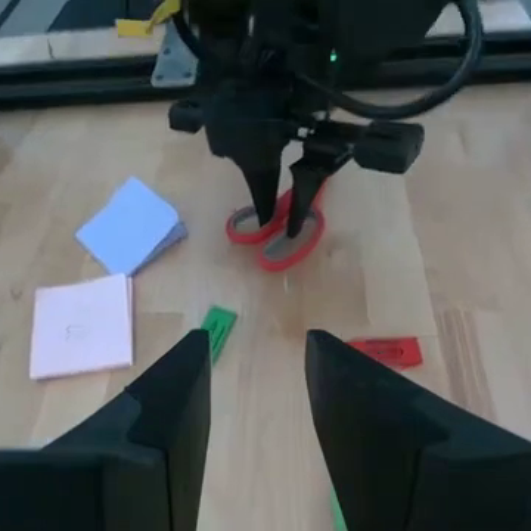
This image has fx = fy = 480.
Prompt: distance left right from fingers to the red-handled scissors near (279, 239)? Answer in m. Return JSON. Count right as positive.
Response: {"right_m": 0.042}

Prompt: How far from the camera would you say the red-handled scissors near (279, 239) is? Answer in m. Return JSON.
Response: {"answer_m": 0.399}

